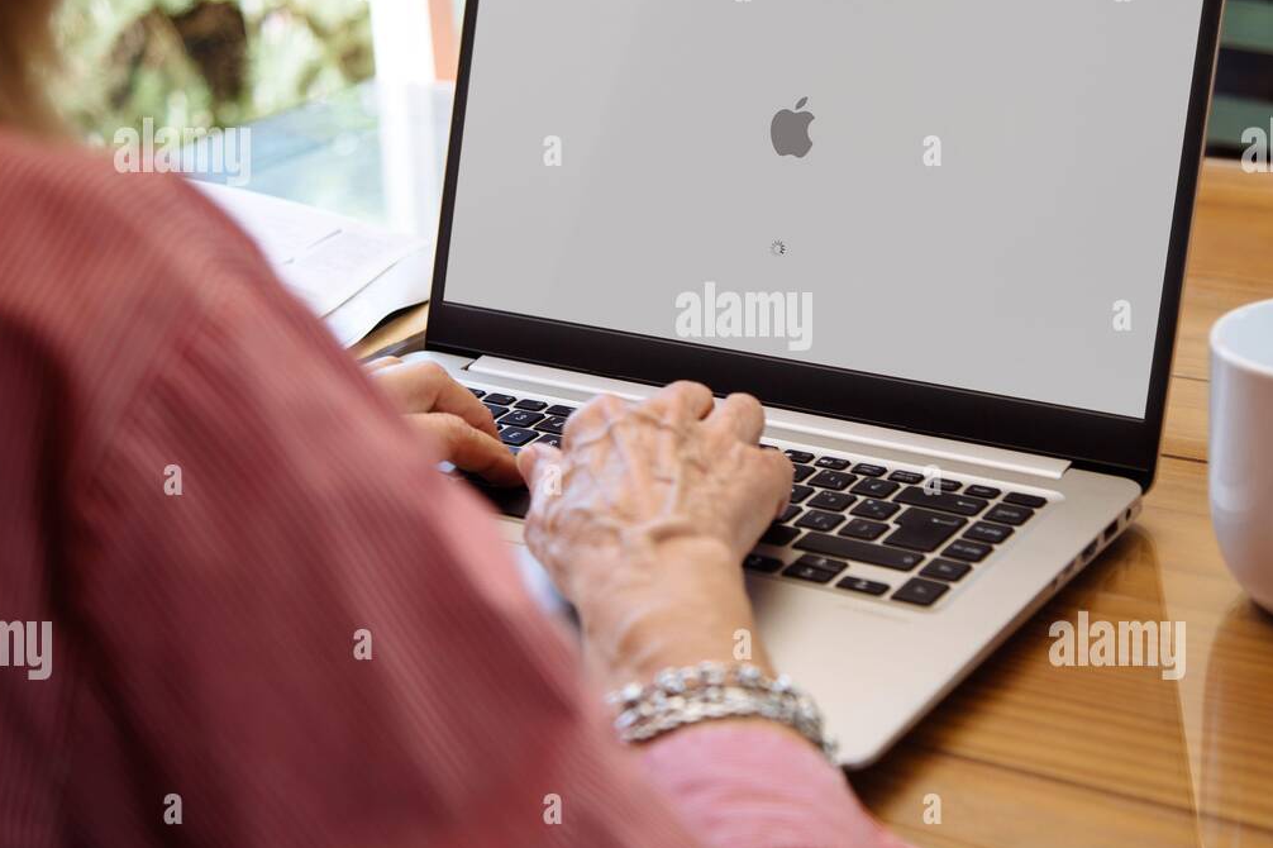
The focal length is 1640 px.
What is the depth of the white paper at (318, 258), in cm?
118.8
